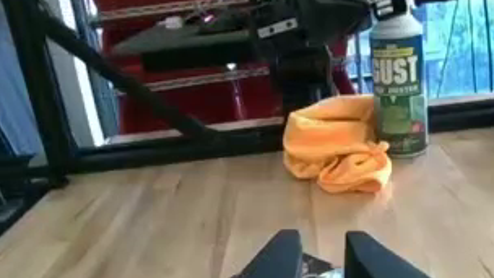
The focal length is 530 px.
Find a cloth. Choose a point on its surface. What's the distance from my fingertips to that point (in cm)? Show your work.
Where the fingertips would meet: at (334, 253), depth ≈ 10.9 cm
Cloth: at (335, 155), depth ≈ 61.0 cm
Forward = object depth - fingertip depth = 61.0 - 10.9 = 50.1 cm
Right of the fingertips ≈ 5.0 cm
Down from the fingertips ≈ -2.9 cm
Distance = √(forward² + right² + down²) = √(50.1² + 5.0² + (-2.9)²) = 50.4 cm
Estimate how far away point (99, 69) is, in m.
0.72
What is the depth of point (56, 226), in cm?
60.3
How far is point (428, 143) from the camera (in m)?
0.71
